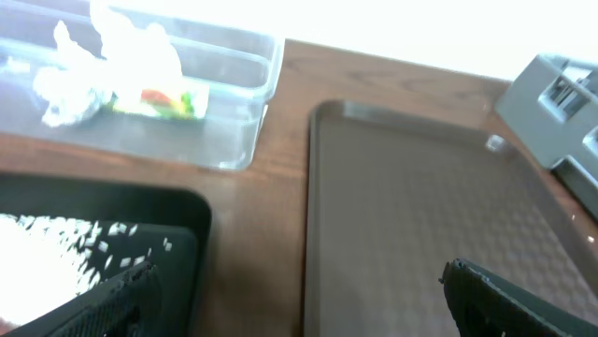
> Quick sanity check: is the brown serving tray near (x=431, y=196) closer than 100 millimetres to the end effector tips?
Nope.
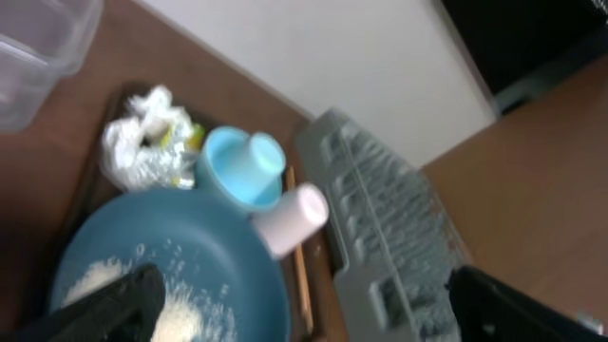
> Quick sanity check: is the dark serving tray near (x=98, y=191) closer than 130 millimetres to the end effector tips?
Nope.
